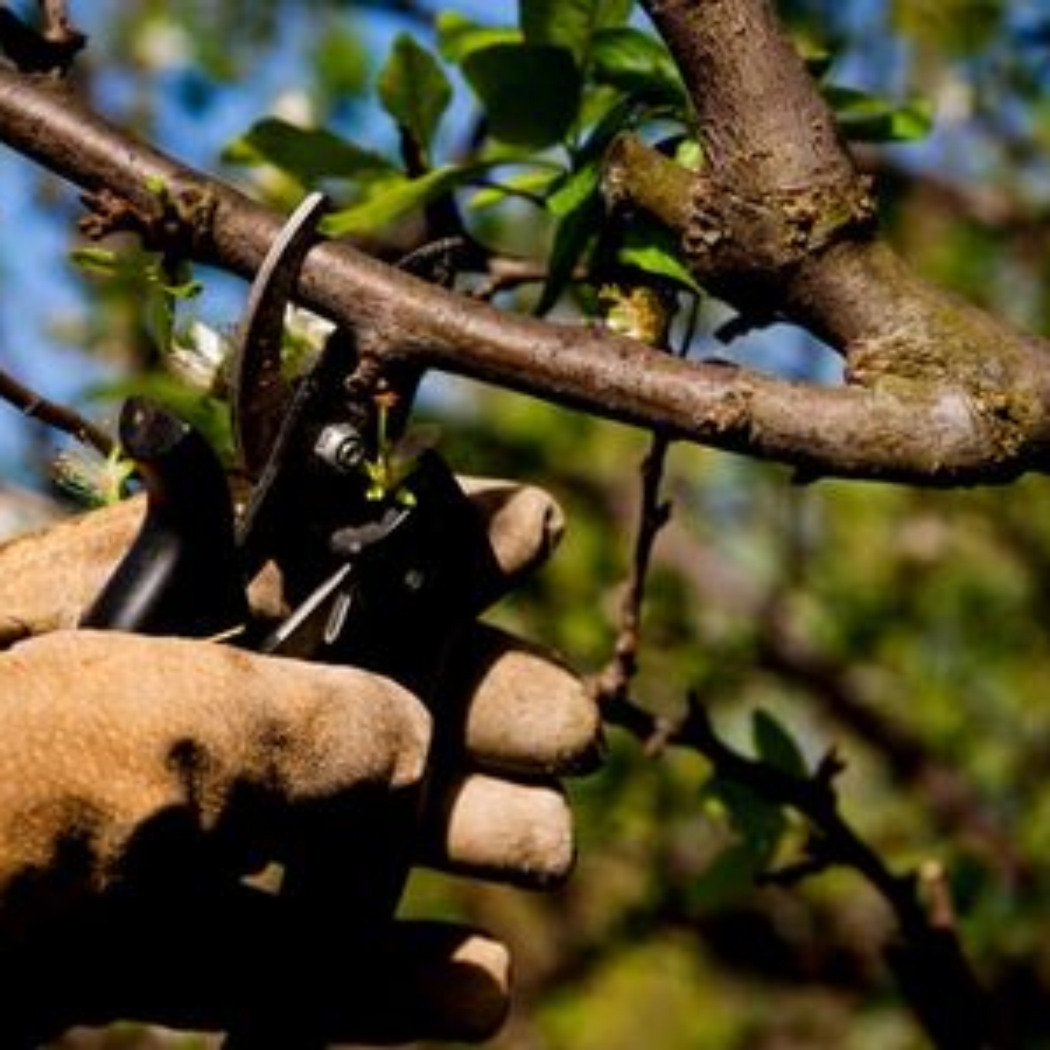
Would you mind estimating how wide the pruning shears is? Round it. 7 centimeters
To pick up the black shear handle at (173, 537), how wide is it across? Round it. 2 centimeters
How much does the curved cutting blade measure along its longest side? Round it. 5 centimeters
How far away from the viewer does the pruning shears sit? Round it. 55 centimeters
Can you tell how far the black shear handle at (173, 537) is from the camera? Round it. 53 centimeters
